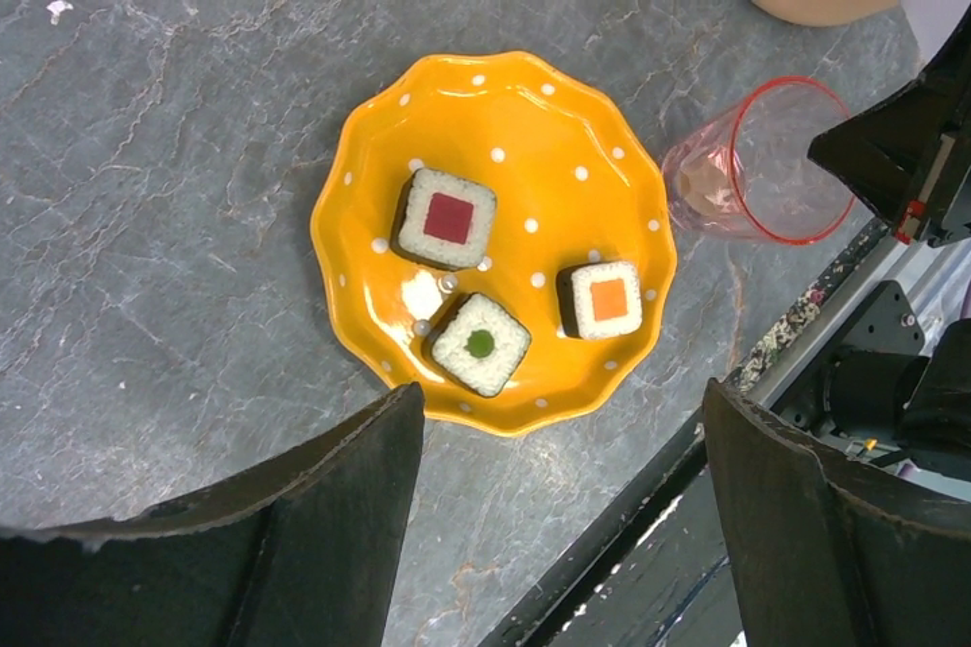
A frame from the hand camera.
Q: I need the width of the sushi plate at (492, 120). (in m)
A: 0.194
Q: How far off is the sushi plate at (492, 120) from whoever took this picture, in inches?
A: 12.1
